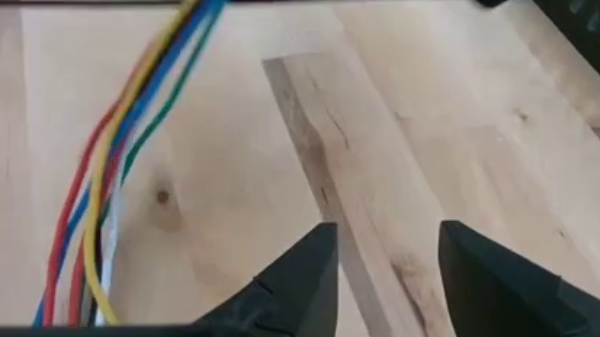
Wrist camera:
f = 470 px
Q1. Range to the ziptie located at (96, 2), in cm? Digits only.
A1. 21.5

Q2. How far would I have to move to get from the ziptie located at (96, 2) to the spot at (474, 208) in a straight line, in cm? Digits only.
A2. 18.4

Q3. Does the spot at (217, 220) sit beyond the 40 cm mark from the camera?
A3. No.

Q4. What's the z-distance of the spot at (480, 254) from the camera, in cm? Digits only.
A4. 8.2

